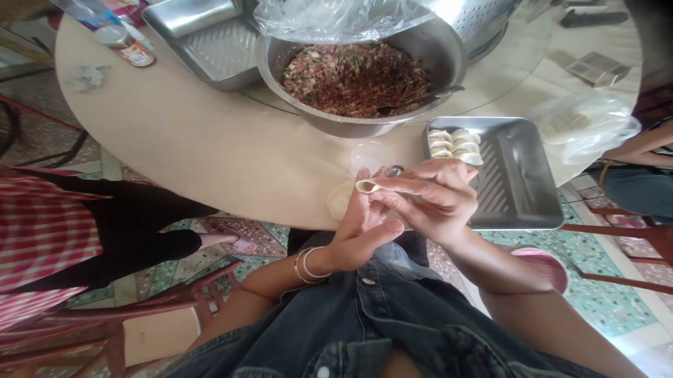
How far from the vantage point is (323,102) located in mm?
272

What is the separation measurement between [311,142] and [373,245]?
0.26 metres

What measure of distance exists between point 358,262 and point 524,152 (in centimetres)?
39.6

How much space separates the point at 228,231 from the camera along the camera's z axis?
1018mm

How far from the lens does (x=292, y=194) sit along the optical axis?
0.958 feet

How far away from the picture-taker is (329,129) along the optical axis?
0.27 meters

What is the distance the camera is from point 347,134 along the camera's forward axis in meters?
0.28

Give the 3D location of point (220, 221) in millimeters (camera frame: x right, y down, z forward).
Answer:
(-735, 291, 1044)

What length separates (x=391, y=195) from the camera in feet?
0.50

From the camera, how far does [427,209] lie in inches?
5.92

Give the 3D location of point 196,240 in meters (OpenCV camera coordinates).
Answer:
(-0.558, 0.284, 0.661)

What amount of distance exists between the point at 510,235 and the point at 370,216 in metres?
1.47

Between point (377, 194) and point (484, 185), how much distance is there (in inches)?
11.25

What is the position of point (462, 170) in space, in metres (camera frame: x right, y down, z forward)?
(0.114, -0.020, 0.150)

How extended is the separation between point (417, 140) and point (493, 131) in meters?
0.16

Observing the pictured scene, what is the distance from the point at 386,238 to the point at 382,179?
6.7 cm

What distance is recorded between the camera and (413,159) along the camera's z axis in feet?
1.06

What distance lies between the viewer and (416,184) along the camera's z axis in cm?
13.6
